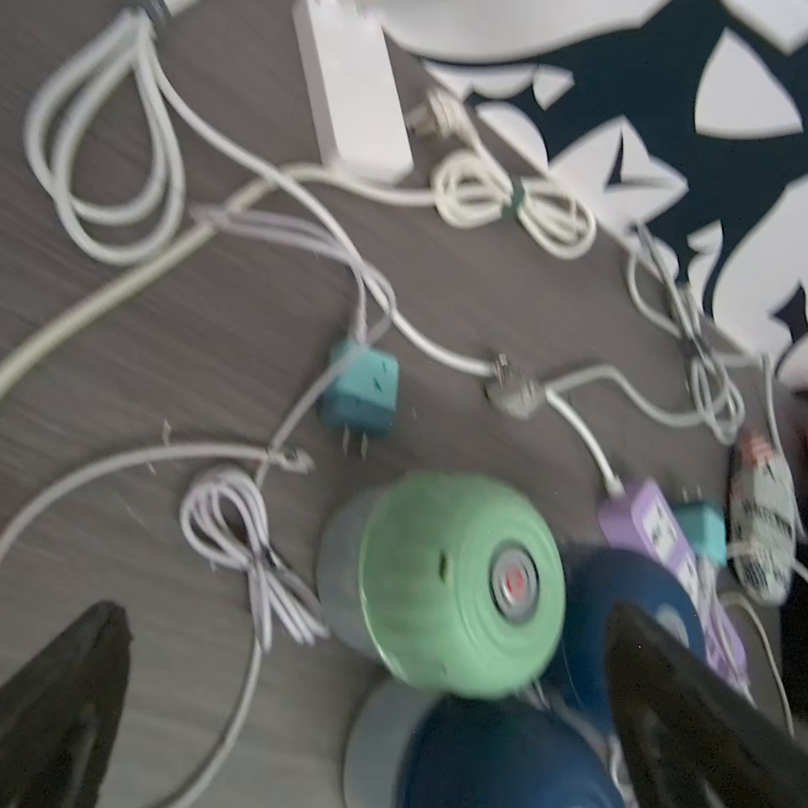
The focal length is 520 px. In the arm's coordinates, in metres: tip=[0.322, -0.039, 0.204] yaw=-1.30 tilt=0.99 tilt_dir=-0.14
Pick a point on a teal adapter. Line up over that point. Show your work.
Teal adapter: pixel (358, 386)
Going straight down, the gripper lands at: (144, 602)
Offset right in the image ≈ 0.100 m
Offset up in the image ≈ 0.107 m
Image right, in the arm's axes = (cos(yaw), sin(yaw)) = (cos(-1.30), sin(-1.30)) = (0.267, -0.964)
Image up, in the arm's axes = (-sin(yaw), cos(yaw)) = (0.964, 0.267)
Move = offset right × image right + offset up × image up = 0.100 × (0.267, -0.964) + 0.107 × (0.964, 0.267) = (0.130, -0.068) m
New position = tip + move = (0.322, -0.039) + (0.130, -0.068) = (0.452, -0.107) m
Distance to move = √(0.130² + (-0.068)²) = 0.147 m
Already lined up (within 0.02 m)? 0.147 ≥ 0.02, so no
